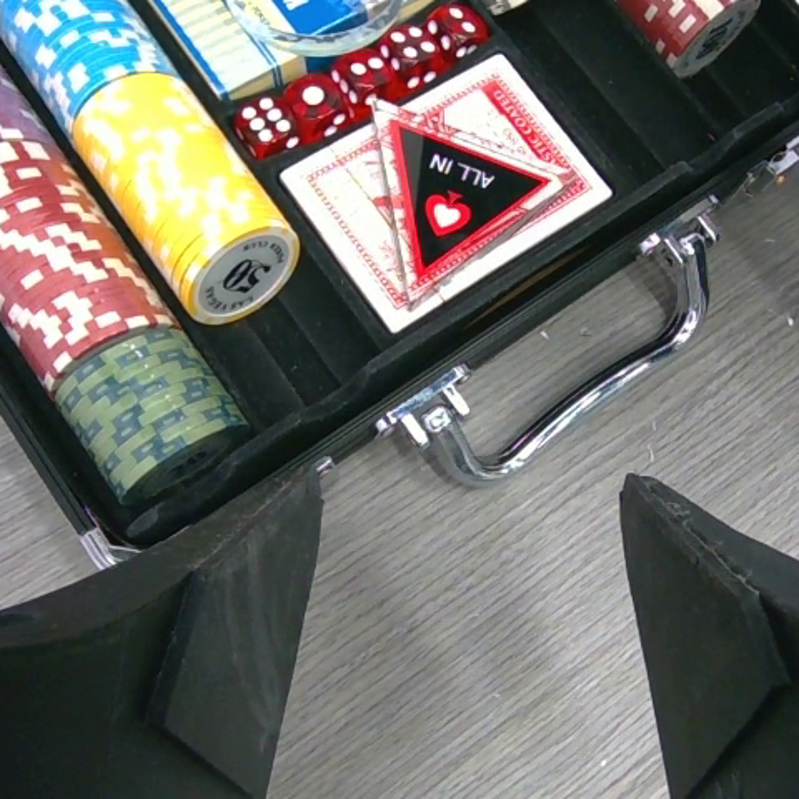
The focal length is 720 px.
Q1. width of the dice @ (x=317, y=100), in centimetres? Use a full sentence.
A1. The true width of the dice @ (x=317, y=100) is 1.8 cm.

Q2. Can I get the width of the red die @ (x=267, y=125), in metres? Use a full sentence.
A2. The estimated width of the red die @ (x=267, y=125) is 0.017 m.

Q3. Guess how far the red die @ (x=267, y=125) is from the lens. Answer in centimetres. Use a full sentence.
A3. The z-distance from the camera to the red die @ (x=267, y=125) is 22.9 cm.

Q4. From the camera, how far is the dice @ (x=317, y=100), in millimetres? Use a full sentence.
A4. The z-distance from the camera to the dice @ (x=317, y=100) is 235 mm.

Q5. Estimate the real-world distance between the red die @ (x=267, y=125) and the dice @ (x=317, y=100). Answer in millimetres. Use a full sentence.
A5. The red die @ (x=267, y=125) and the dice @ (x=317, y=100) sit about 19 mm from each other.

